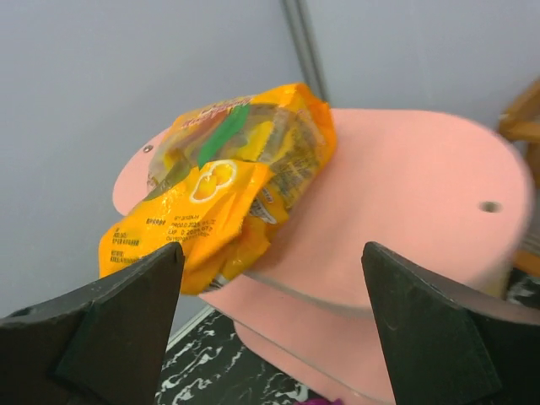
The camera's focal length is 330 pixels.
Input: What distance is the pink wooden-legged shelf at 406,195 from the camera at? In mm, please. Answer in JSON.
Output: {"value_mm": 213}
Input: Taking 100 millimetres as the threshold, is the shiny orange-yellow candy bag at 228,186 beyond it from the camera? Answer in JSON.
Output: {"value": true}
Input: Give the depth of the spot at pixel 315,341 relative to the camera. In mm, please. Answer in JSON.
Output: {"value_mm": 338}
